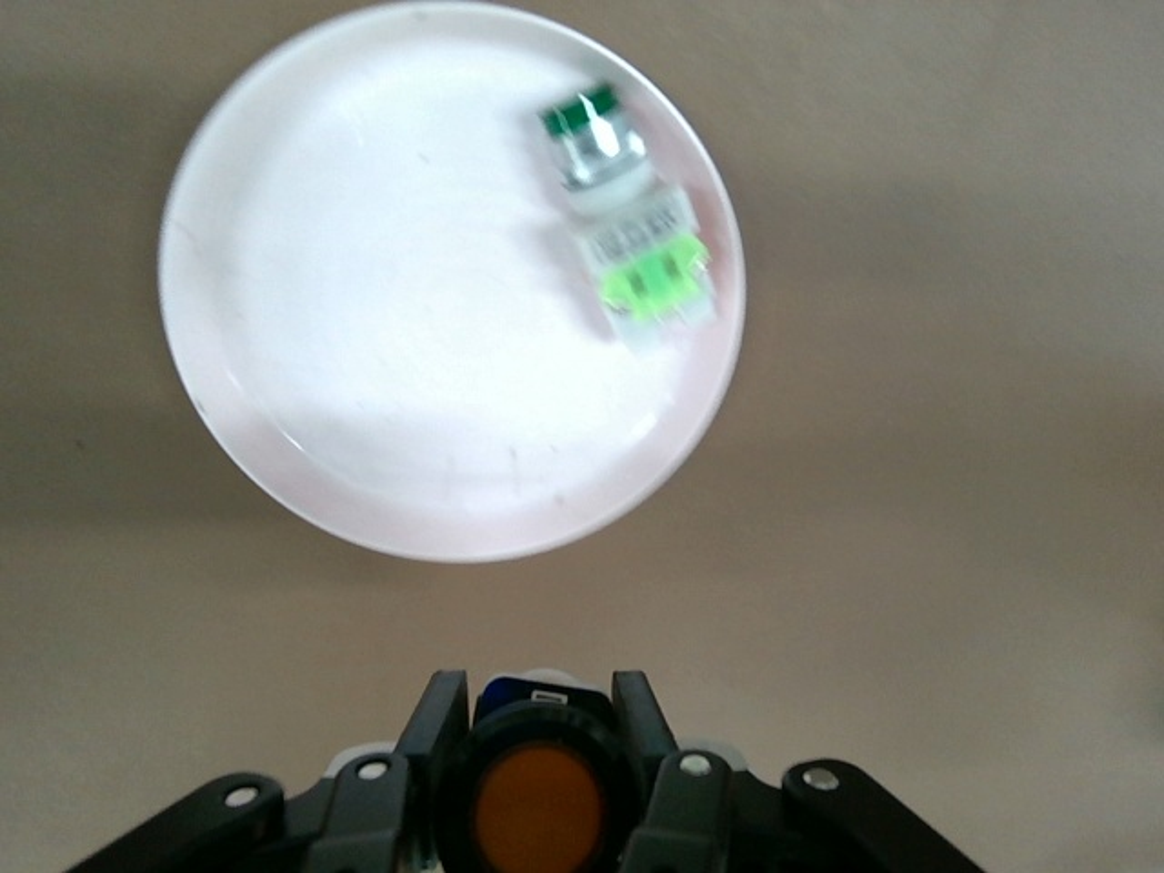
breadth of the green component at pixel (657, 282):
0.02 m
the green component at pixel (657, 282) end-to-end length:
0.04 m
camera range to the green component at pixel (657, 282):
0.23 m
